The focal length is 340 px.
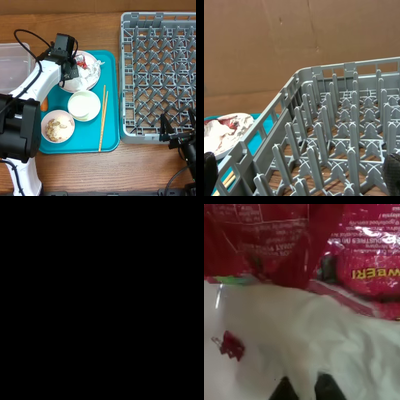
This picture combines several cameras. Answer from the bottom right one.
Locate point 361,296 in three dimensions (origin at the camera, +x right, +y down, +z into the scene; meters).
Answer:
(0.020, -0.002, 0.111)

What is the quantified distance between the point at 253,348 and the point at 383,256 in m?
0.052

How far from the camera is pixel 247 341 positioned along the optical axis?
0.366 feet

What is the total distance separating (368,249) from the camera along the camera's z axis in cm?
11.0

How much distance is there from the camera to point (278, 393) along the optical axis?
8.1 cm

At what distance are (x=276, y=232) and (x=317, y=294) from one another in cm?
2.5

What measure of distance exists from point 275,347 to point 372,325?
31 millimetres

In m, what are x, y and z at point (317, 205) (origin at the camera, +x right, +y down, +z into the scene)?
(0.005, -0.030, 0.103)

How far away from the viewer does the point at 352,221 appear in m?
0.108

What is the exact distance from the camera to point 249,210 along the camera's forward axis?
0.326ft

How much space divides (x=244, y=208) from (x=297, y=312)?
0.119 feet

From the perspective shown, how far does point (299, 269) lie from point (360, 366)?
0.035 metres

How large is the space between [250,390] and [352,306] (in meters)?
0.044

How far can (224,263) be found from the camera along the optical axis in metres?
0.100

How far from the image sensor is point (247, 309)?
112mm

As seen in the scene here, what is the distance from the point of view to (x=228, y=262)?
0.101 meters

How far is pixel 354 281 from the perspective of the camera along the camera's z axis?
111 mm

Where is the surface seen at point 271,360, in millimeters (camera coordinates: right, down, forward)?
(-9, 18, 110)
